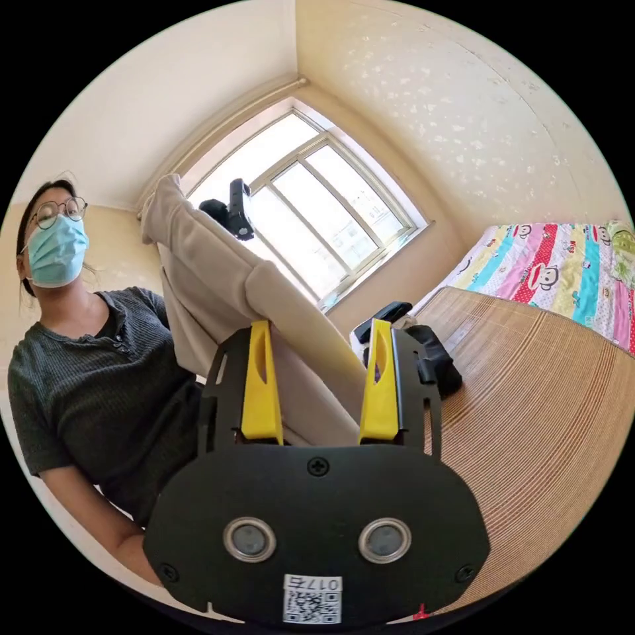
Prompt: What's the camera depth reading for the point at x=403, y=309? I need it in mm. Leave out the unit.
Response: 873

